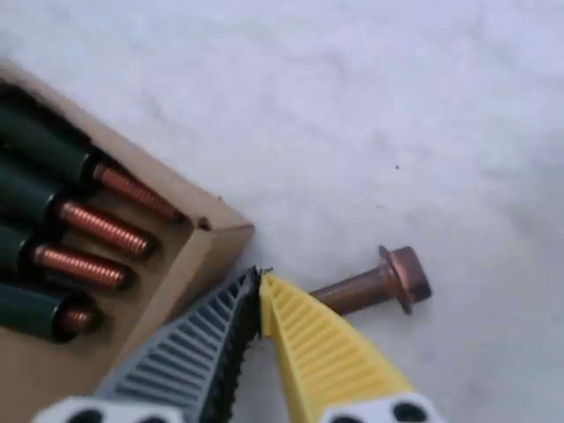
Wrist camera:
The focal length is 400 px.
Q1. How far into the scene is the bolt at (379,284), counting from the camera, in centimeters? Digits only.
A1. 12.4

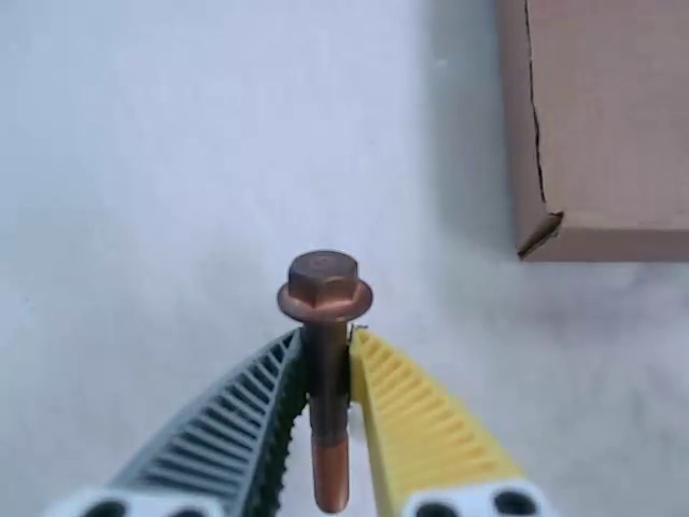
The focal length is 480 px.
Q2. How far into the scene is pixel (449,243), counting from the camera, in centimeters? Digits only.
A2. 18.7

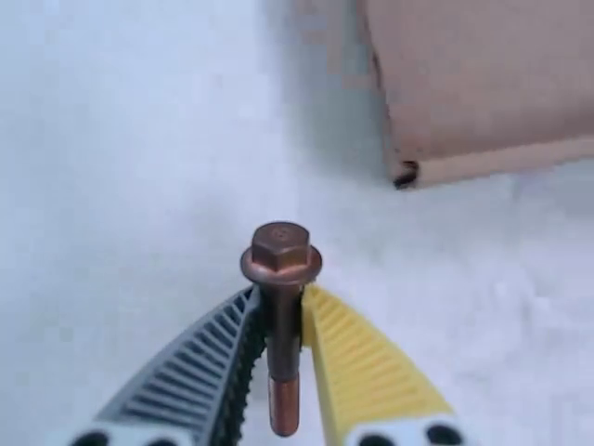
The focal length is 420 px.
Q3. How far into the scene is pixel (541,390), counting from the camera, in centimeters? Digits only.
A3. 15.2

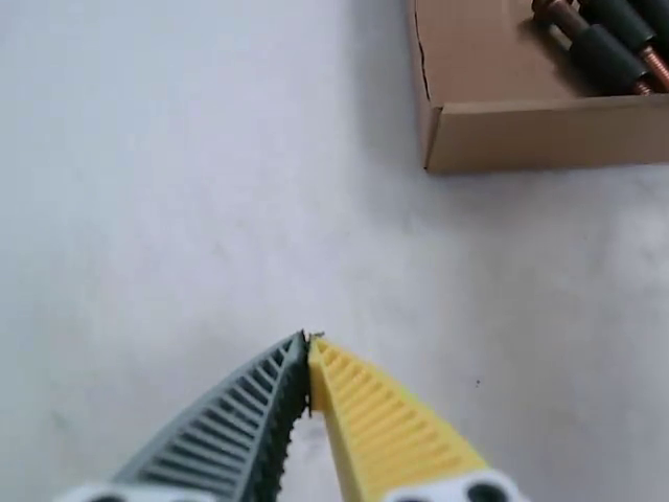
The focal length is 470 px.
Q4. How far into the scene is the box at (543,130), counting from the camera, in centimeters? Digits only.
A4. 17.6

